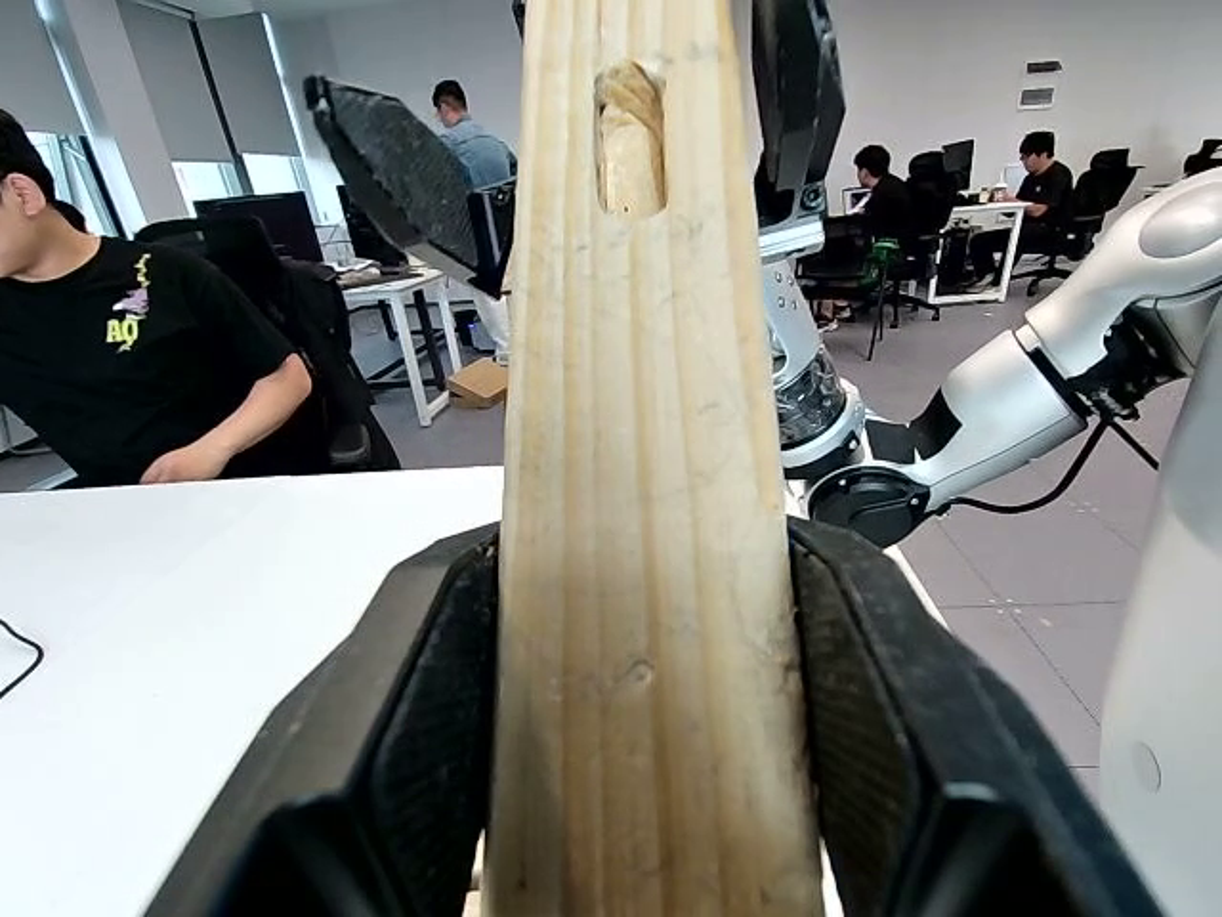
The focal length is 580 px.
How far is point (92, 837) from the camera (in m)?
0.361
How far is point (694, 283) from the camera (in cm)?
8.7
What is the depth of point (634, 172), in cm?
9.5
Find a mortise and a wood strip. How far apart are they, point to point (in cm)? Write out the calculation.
Mortise: pixel (631, 128), depth ~ 9.7 cm
Wood strip: pixel (652, 788), depth ~ 6.9 cm
Gap in the image plane ~ 9.6 cm
Depth gap = 9.7 - 6.9 = 2.8 cm
Distance = sqrt(gap in the image plane**2 + depth gap**2) = sqrt(9.6**2 + 2.8**2) = 10.0 cm
